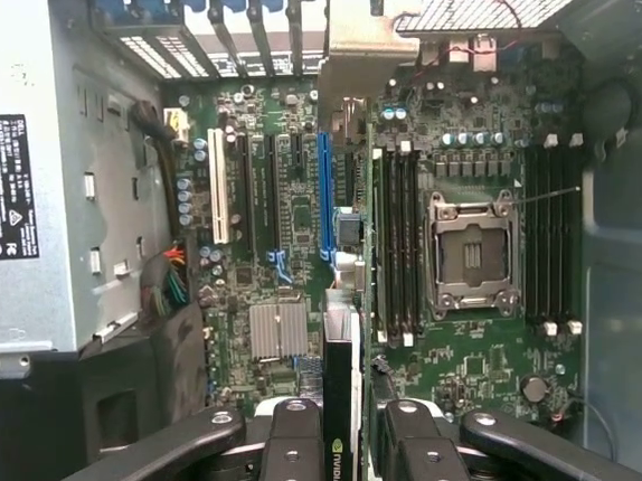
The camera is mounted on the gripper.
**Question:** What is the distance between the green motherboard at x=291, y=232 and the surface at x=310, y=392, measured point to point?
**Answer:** 0.229m

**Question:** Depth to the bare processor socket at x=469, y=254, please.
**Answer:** 0.351m

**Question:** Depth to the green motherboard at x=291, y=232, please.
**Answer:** 0.347m

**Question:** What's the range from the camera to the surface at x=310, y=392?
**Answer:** 0.125m

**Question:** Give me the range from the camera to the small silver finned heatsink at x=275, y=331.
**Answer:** 0.348m

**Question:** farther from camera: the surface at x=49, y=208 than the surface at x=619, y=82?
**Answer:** no

